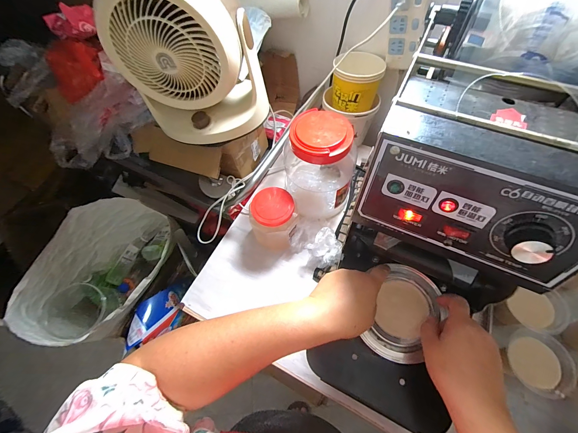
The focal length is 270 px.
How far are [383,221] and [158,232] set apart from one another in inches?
35.65

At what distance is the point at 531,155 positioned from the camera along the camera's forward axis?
0.217 meters

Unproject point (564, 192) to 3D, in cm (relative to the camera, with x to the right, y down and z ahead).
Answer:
(21.2, -1.9, 20.5)

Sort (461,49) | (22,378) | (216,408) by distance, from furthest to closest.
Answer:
(22,378) > (216,408) > (461,49)

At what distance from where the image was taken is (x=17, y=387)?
1223 mm

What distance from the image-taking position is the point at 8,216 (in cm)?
86.5

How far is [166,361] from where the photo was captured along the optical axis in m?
0.266

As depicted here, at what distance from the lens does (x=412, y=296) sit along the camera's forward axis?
366mm

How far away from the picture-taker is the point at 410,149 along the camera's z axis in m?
0.238

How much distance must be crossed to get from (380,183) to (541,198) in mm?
126

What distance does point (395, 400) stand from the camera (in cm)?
38.9

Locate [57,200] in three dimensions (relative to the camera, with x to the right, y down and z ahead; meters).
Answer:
(-0.846, -0.060, 0.970)

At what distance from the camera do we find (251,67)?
0.483 meters

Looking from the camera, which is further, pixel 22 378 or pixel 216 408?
pixel 22 378

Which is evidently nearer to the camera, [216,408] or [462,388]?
[462,388]

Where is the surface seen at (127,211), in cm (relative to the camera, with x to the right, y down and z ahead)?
(-51.3, -1.7, 84.2)

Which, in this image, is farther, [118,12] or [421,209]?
[118,12]

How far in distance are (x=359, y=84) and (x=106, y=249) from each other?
0.930 m

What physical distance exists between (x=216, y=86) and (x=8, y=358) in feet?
5.042

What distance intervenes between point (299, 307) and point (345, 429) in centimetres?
111.4

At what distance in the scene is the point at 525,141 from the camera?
0.738 ft

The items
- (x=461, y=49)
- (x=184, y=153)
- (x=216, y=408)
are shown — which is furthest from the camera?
(x=216, y=408)

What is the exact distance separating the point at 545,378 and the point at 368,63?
28.87 inches
